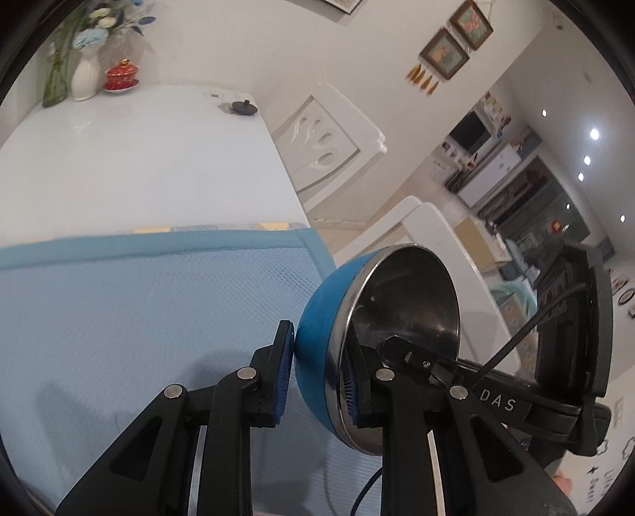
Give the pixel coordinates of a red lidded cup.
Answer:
(122, 74)

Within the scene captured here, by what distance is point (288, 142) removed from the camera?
0.634 m

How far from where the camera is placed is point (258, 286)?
0.297 m

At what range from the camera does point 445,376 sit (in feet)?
0.382

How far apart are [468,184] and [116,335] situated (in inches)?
189.55

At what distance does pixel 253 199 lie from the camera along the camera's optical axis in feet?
1.298

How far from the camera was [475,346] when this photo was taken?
0.298m

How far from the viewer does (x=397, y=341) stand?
0.498 ft

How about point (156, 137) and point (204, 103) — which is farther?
point (204, 103)

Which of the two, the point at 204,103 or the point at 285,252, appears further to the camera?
the point at 204,103

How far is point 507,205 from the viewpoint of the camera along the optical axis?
3625 mm

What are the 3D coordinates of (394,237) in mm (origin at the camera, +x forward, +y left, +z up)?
(388, -133, 46)

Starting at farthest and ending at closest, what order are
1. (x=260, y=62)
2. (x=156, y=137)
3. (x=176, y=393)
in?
(x=260, y=62)
(x=156, y=137)
(x=176, y=393)

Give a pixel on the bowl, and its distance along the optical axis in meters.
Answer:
[405,303], 0.162 meters

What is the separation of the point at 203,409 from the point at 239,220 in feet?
1.074

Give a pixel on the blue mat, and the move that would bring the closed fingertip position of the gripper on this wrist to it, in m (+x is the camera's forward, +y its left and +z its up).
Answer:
[139, 318], offset (0.074, 0.187, -0.022)

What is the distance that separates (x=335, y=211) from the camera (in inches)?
57.44

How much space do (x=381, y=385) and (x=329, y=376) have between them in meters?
0.024

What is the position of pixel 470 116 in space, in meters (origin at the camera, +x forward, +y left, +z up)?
(2.487, -2.268, 2.150)

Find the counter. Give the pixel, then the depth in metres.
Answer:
(139, 167), 0.308 metres

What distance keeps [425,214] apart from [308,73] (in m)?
0.684
